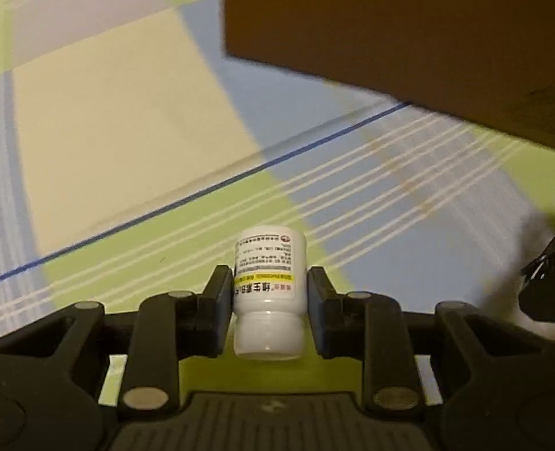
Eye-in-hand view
1. The spot at (13, 320) and the spot at (335, 81): which one is nearer to the camera?
It's the spot at (13, 320).
2. Give me the depth of the spot at (91, 148). No need to be exact.
Close to 25 centimetres.
3. What is the Euclidean distance between the spot at (340, 304) and the spot at (13, 320)? No need to be exact.
Somewhere around 18 centimetres.
4. What distance is the spot at (202, 192) from the camera at? No need to be exact.
About 24 centimetres from the camera.
5. Of the spot at (475, 149) and the spot at (340, 304), is the latter farther from the camera? Write 1 for yes and 0 for no.
0
6. Checking: how far is the spot at (188, 8) from my camera right now? No need to be exact.
Close to 32 centimetres.
7. distance from the spot at (335, 81) to the spot at (91, 148)? No need to be exact.
Best guess: 17 centimetres.
